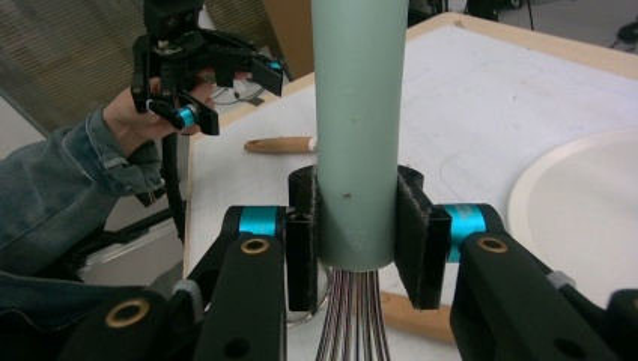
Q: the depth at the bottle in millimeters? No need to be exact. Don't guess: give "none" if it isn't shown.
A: none
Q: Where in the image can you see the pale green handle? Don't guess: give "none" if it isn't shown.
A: (357, 128)
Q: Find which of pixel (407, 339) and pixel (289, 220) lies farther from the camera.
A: pixel (407, 339)
